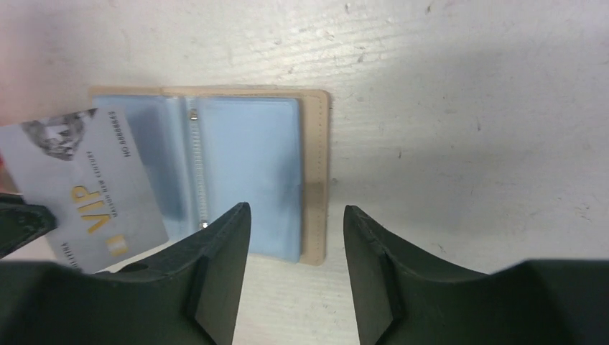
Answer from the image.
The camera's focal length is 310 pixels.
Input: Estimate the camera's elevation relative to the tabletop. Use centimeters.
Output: 16.5cm.
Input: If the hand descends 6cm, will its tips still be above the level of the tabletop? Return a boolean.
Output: False.
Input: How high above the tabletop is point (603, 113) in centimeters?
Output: 0.0cm.
